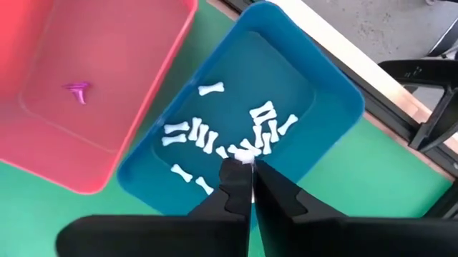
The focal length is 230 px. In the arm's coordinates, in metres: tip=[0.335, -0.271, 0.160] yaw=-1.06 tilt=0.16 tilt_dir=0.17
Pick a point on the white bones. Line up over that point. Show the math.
White bones: pixel (202, 135)
Going straight down, the gripper lands at: (233, 122)
Error right in the picture ≈ -0.032 m
Error up in the picture ≈ -0.014 m
Picture right, in the arm's axes = (cos(yaw), sin(yaw)) = (cos(-1.06), sin(-1.06)) = (0.489, -0.872)
Picture up, in the arm's axes = (-sin(yaw), cos(yaw)) = (0.872, 0.489)
Move = error right * picture right + error up * picture up = -0.032 * (0.489, -0.872) + (-0.014) * (0.872, 0.489) = (-0.028, 0.021) m
Goal = tip + move = (0.335, -0.271) + (-0.028, 0.021) = (0.307, -0.250) m
Length of the move = sqrt((-0.028)^2 + 0.021^2) = 0.035 m
Lined up before moving (within 0.02 m)? 0.035 >= 0.02, so no
